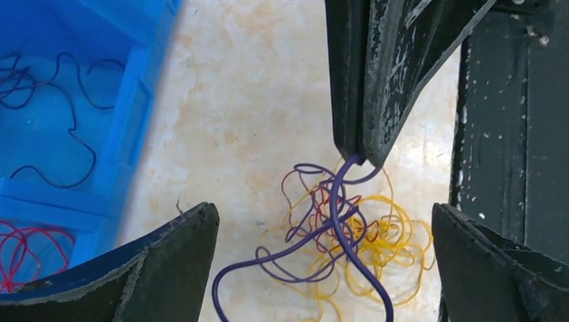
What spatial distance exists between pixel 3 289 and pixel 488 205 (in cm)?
42.0

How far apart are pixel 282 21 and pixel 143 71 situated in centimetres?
14.9

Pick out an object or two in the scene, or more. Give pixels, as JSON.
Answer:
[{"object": "purple strand", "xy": [367, 290]}, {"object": "cables", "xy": [358, 245]}]

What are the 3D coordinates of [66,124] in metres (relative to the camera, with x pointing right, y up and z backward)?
(-0.197, 0.033, -0.374)

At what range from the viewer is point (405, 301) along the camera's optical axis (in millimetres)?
324

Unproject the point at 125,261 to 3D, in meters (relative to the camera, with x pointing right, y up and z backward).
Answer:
(-0.036, -0.023, -0.093)

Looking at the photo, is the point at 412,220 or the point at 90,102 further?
the point at 90,102

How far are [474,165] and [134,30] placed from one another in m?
0.317

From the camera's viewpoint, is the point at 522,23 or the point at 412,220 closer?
the point at 412,220

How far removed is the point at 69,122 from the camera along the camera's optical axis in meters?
0.375

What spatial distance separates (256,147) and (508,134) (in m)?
0.242

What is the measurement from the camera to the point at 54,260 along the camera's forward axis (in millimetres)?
344

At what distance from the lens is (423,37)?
0.360 ft

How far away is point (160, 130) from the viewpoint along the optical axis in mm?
374

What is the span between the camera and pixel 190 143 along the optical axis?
36.9cm

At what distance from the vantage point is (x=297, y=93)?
378mm

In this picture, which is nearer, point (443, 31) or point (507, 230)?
point (443, 31)

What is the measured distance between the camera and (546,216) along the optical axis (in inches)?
13.06
